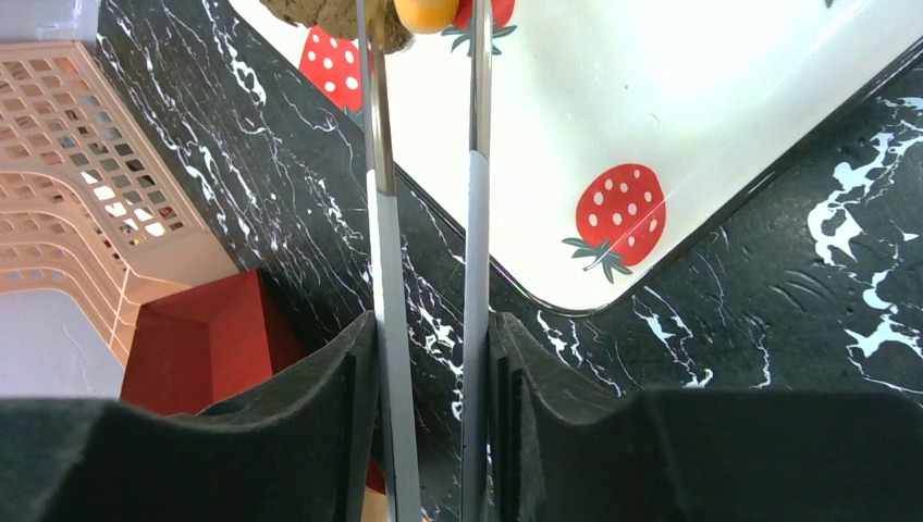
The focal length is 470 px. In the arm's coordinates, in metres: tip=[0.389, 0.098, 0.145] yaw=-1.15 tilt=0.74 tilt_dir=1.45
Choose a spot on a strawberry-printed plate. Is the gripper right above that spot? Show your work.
Strawberry-printed plate: pixel (662, 92)
Where the gripper would land: (596, 200)
Error right in the image ≈ 0.021 m
Error up in the image ≈ 0.054 m
Image right, in the arm's axes = (cos(yaw), sin(yaw)) = (cos(-1.15), sin(-1.15)) = (0.408, -0.913)
Image up, in the arm's axes = (-sin(yaw), cos(yaw)) = (0.913, 0.408)
Move = error right × image right + error up × image up = 0.021 × (0.408, -0.913) + 0.054 × (0.913, 0.408) = (0.058, 0.003) m
Target = tip + move = (0.389, 0.098) + (0.058, 0.003) = (0.447, 0.101) m
Distance to move = √(0.058² + 0.003²) = 0.058 m
Lined up (within 0.02 m)? 0.058 ≥ 0.02, so no
